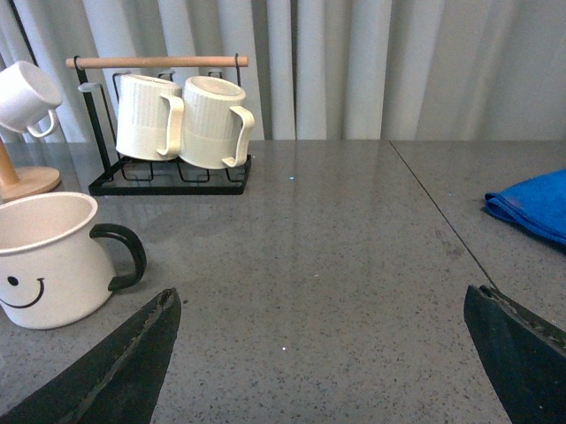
1. What's the lateral misalignment of the blue cloth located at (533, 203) relative to the jaws? (in inches) Tell me briefly.
11.7 in right.
2. How far across, left or right, is the cup located at (57, 274) from the jaws? (in inches) Answer in a sentence.
It comes to 7.1 in left.
3. What forward advance puts the fingertips level with the blue cloth? (in inches) Tell me briefly.
Estimated 11.9 in.
4. How far forward is the cup located at (57, 274), measured from the fingertips along where the gripper points? (in inches) Tell me briefly.
About 5.2 in along the axis.
